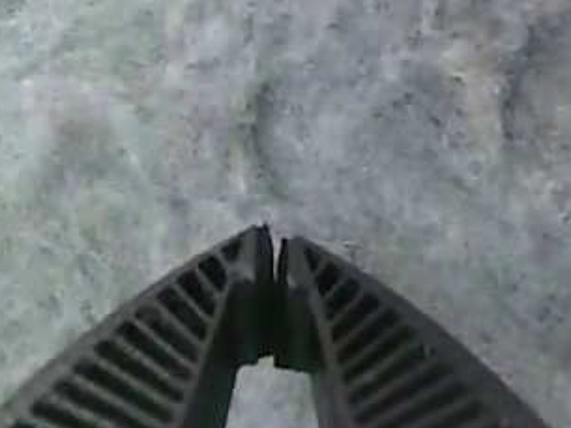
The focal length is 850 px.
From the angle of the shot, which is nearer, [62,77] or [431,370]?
[431,370]

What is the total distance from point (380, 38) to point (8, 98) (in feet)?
0.256

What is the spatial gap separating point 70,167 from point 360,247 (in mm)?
60

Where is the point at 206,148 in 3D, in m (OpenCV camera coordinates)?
(-0.015, -0.013, 0.166)

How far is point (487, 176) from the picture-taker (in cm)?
15.6

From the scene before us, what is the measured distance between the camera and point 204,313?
11.6cm

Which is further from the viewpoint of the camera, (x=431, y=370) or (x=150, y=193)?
(x=150, y=193)

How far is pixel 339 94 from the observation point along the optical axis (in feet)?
0.538

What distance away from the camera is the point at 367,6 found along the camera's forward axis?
0.167 meters

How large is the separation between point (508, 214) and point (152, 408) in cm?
8.1

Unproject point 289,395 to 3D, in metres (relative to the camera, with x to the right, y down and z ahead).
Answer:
(0.001, 0.031, 0.151)

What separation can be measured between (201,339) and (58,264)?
0.211 ft

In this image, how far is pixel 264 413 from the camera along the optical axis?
152 mm

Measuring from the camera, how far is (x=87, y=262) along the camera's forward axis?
0.543 ft

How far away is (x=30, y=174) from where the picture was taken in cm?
17.2

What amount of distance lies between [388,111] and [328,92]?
12 mm

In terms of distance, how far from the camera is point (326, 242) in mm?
158

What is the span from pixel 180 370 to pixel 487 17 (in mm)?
96

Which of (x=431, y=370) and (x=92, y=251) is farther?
(x=92, y=251)

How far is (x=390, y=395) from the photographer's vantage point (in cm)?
9.8

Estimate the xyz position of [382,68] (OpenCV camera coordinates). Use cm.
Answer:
(1.9, -2.8, 16.4)
